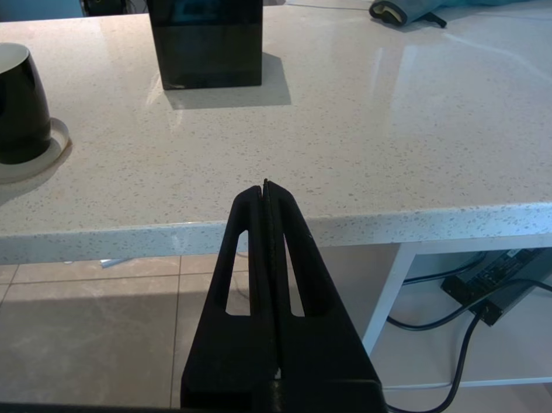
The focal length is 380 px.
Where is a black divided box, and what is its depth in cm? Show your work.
Pixel: (205, 30)
Opposite edges: (155, 44), (261, 44)
Span in pixels = 261 - 155 = 106 px
Physical span: about 11.9 cm
Distance from the camera = focal length * physical span / span in pixels = 380 * 11.9 / 106 = 42.7 cm
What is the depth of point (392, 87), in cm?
43.1
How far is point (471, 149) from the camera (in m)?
0.346
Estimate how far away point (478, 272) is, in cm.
61.9
